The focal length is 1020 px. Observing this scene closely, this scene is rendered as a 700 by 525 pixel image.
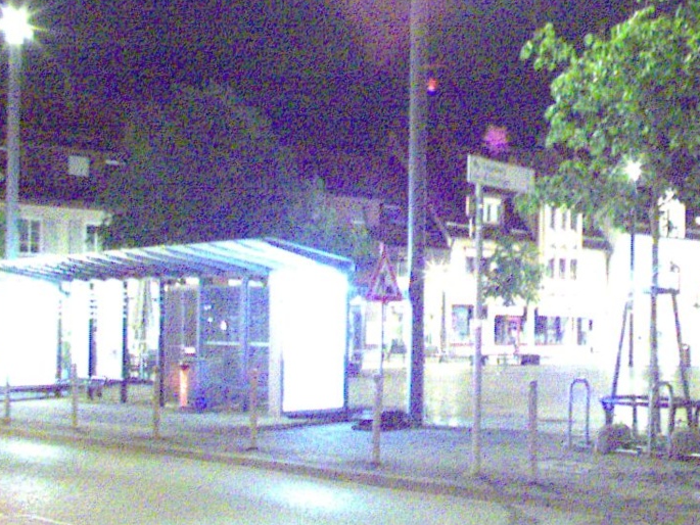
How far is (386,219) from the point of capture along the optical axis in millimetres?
52569

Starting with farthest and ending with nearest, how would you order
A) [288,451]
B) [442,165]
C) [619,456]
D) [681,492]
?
[442,165] → [288,451] → [619,456] → [681,492]

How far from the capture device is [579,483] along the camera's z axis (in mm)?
9014

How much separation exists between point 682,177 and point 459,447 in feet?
13.1

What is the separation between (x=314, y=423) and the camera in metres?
15.2

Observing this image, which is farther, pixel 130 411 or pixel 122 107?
pixel 122 107

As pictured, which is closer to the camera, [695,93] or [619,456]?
[619,456]

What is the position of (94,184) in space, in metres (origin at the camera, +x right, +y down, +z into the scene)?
(-10.48, -3.09, 43.43)

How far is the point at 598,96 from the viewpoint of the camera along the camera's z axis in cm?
1104

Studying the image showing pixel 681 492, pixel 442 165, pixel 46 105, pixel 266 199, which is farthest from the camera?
pixel 442 165

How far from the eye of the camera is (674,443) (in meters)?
10.3

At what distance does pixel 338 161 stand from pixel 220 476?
4477 cm

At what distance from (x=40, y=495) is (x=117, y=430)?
5.54 m

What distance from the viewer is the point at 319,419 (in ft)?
48.6

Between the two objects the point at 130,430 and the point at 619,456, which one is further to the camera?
the point at 130,430

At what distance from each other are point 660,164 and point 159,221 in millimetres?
26583

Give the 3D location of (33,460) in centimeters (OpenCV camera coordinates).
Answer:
(-363, 224, 1202)

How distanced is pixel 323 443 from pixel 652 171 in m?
5.30

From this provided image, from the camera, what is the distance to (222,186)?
32.9 meters

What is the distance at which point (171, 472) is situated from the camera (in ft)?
35.1

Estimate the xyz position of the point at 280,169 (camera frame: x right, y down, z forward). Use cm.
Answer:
(-224, -302, 3458)

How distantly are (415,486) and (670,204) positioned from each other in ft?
16.2

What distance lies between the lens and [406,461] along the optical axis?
10.8 meters
